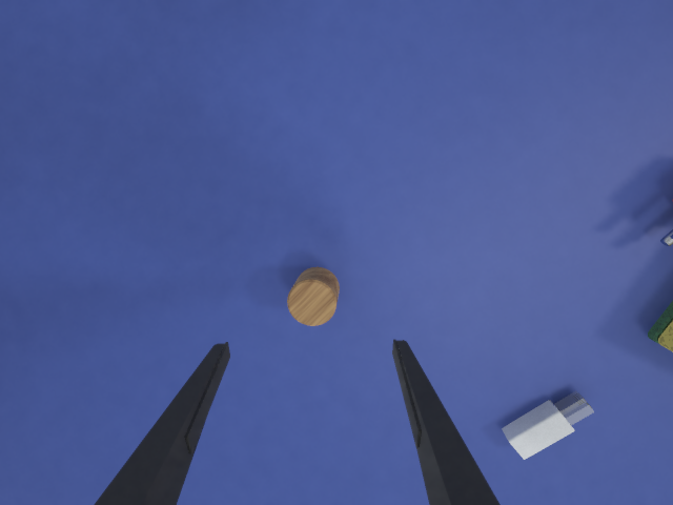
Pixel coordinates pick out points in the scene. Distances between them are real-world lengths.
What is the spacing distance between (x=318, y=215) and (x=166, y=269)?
0.315 ft

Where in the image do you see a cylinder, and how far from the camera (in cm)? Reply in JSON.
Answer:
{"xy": [313, 297], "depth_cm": 17.0}

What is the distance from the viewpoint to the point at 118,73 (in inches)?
6.93

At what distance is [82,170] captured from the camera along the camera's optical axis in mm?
190

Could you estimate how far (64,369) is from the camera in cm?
22.1

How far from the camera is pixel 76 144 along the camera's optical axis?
7.34 inches

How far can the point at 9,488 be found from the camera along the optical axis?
0.248 metres

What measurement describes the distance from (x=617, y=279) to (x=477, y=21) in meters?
0.152

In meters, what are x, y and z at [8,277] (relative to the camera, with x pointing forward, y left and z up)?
(0.208, 0.200, -0.015)

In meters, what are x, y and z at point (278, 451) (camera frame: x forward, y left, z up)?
(0.224, 0.039, -0.132)

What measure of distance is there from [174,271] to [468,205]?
171 mm

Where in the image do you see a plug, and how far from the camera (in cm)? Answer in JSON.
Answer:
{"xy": [546, 424], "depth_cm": 19.2}

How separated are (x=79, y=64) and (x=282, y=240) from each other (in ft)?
0.452

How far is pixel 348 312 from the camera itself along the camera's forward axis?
197 millimetres

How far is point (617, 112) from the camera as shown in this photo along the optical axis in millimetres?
163

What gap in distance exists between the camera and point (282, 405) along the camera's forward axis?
21.5 cm
